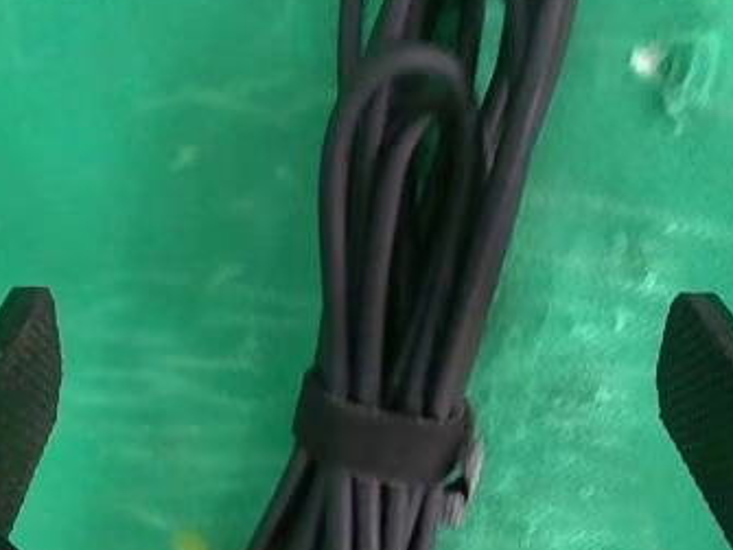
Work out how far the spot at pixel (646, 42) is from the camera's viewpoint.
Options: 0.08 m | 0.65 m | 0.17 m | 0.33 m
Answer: 0.17 m
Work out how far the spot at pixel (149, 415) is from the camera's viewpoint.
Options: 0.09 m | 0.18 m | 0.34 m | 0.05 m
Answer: 0.18 m
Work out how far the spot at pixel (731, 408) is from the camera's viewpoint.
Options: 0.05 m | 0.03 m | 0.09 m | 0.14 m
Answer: 0.14 m
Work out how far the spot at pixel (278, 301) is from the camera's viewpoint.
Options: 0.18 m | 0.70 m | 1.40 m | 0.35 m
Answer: 0.18 m
